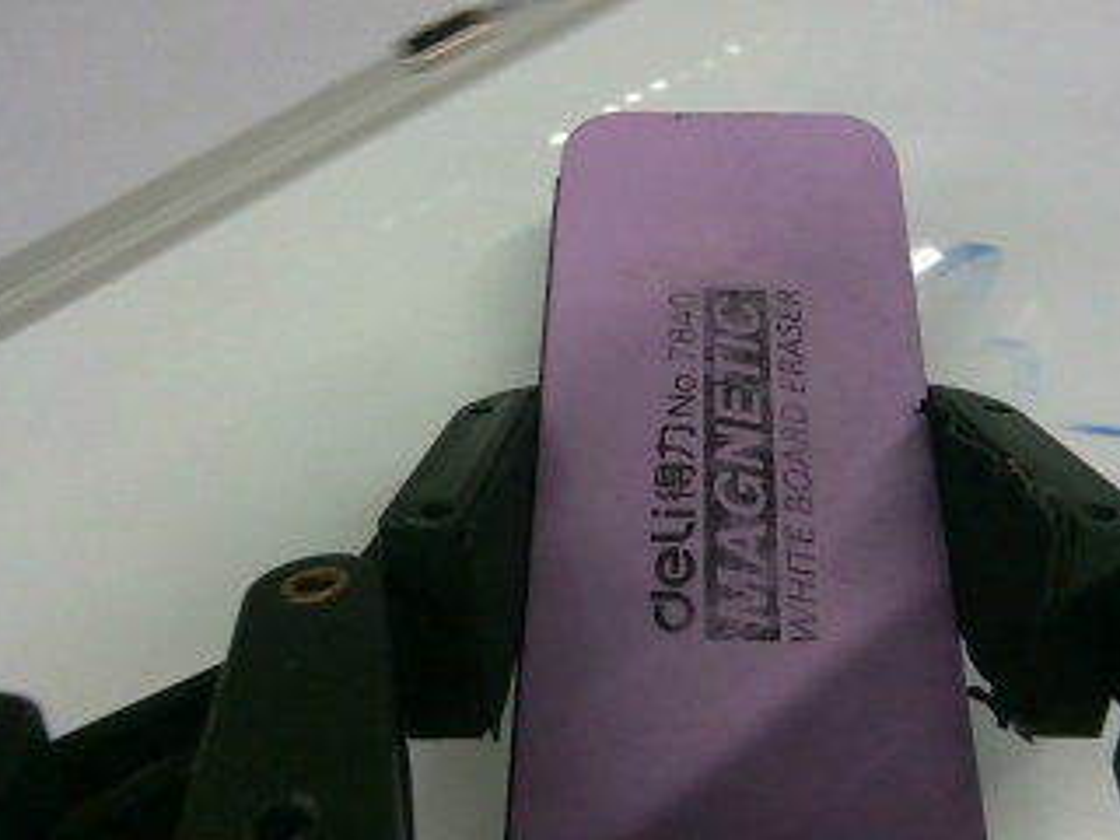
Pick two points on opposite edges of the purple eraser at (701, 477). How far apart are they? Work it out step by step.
Real span ≈ 4.5 cm
Edges: (540, 477), (932, 477)
Span in the image = 932 − 540 = 392 px
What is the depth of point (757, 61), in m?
0.16
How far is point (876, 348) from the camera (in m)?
0.09
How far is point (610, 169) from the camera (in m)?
0.10
